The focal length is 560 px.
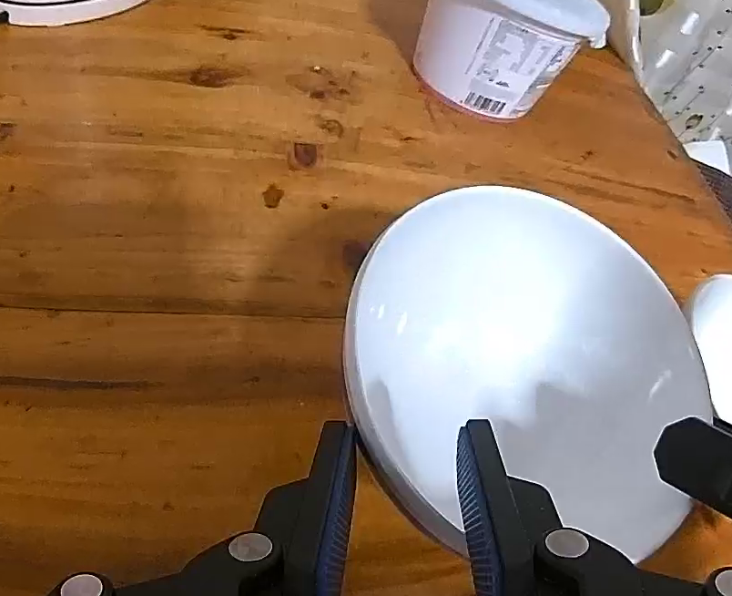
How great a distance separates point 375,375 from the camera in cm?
13.5

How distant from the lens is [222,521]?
169 mm

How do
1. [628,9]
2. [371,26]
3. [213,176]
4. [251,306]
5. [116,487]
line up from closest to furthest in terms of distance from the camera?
1. [116,487]
2. [251,306]
3. [213,176]
4. [371,26]
5. [628,9]

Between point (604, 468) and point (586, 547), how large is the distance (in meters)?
0.086

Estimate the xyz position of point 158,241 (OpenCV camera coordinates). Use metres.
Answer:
(-0.087, -0.023, 0.222)

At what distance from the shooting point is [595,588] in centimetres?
6.6

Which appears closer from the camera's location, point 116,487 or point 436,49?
point 116,487

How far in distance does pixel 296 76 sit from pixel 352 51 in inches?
2.19

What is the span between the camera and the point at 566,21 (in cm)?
27.5

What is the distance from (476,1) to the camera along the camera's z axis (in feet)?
0.910

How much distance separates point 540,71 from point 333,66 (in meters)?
0.128

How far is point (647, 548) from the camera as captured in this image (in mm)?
123

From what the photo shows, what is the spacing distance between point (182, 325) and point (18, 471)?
0.273 ft

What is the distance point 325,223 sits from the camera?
253 mm

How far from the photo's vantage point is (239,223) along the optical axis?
9.43 inches

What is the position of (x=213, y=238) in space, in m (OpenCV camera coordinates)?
(-0.065, -0.025, 0.231)

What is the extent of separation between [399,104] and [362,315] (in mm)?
226

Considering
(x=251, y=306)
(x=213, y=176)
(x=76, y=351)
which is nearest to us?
(x=76, y=351)

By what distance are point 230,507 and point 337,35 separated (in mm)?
307

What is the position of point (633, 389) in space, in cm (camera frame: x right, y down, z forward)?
(8.5, 2.9, 16.2)

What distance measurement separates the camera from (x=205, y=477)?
0.176 metres

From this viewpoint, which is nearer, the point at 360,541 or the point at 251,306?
the point at 360,541

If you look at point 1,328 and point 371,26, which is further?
point 371,26
